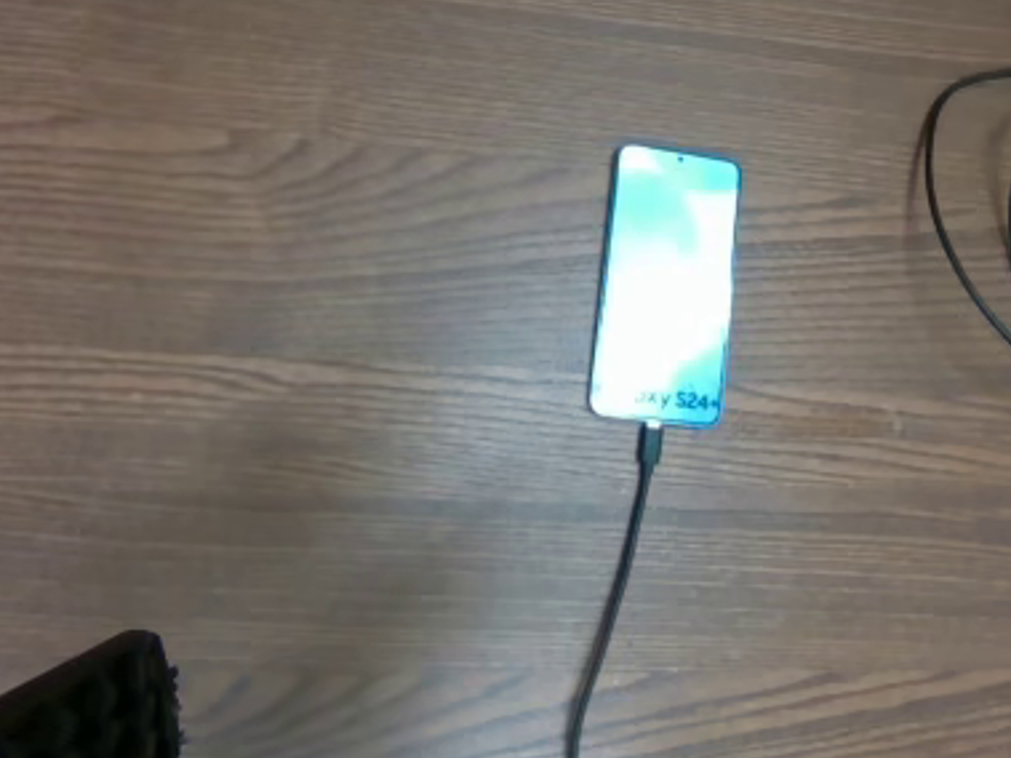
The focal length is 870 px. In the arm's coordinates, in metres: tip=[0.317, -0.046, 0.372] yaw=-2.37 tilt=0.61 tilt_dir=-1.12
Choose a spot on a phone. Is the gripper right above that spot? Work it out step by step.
Phone: pixel (665, 302)
Where the gripper would land: (438, 518)
Offset right in the picture: about 0.121 m
Offset up in the picture: about 0.120 m
Picture right, in the arm's axes = (cos(yaw), sin(yaw)) = (cos(-2.37), sin(-2.37)) = (-0.717, -0.697)
Picture up, in the arm's axes = (-sin(yaw), cos(yaw)) = (0.697, -0.717)
Move = offset right * picture right + offset up * picture up = 0.121 * (-0.717, -0.697) + 0.120 * (0.697, -0.717) = (-0.003, -0.170) m
New position = tip + move = (0.317, -0.046) + (-0.003, -0.170) = (0.314, -0.216) m
Distance to move = sqrt((-0.003)^2 + (-0.170)^2) = 0.170 m
Lined up (within 0.02 m)? 0.170 >= 0.02, so no
